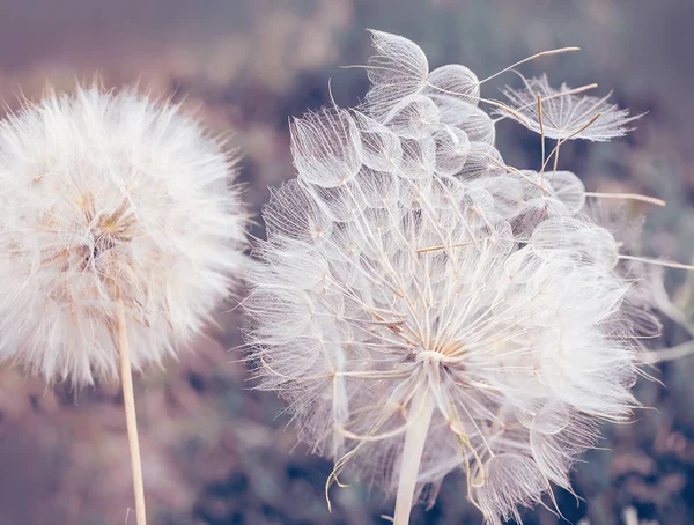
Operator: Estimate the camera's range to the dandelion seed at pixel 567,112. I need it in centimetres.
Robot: Approximately 22.3 centimetres.
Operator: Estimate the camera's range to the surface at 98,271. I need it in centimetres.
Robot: Approximately 21.7 centimetres.
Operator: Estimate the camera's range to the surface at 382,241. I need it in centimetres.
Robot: Approximately 22.1 centimetres.
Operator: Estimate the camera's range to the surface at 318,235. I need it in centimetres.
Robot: Approximately 21.9 centimetres.
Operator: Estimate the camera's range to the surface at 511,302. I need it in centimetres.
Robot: Approximately 21.2 centimetres.
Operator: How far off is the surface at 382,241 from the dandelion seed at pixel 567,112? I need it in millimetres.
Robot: Approximately 44 millimetres.
